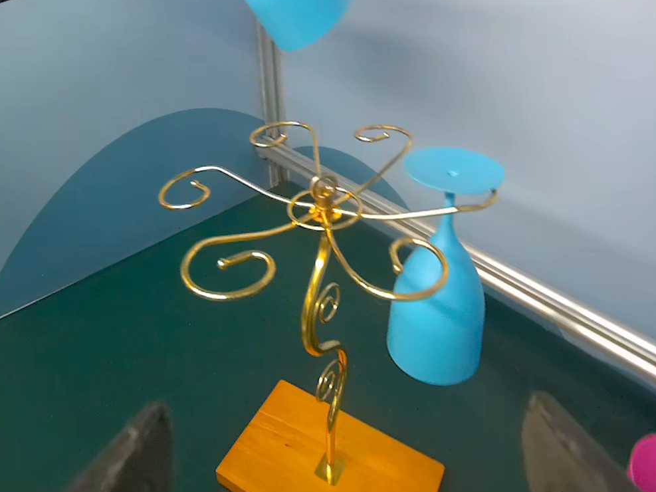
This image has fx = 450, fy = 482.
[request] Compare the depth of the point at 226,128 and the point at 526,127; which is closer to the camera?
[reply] The point at 526,127.
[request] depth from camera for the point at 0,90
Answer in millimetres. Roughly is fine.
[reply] Around 650 millimetres.
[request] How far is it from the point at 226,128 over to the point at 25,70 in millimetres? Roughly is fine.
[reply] Around 369 millimetres.
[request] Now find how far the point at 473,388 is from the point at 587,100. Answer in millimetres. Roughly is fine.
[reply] Around 365 millimetres.
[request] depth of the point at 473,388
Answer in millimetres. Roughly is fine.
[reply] Around 607 millimetres.
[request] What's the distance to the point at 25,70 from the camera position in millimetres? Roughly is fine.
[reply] Around 657 millimetres.
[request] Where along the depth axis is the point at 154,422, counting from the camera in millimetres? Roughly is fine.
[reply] Around 96 millimetres.
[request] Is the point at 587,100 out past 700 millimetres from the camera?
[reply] No.
